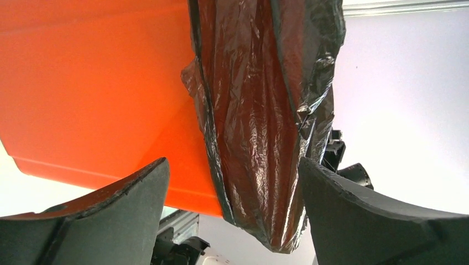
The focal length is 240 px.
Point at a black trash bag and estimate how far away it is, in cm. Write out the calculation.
Position in the image: (258, 75)
Edges: (197, 115), (331, 128)
Span in the image = √((331 − 197)² + (128 − 115)²) = 135 px
True span ≈ 9.8 cm
Distance = focal length × true span / span in the image = 240 × 9.8 / 135 = 17.4 cm
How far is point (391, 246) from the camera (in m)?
0.061
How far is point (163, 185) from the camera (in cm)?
13.7
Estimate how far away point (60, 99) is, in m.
0.251
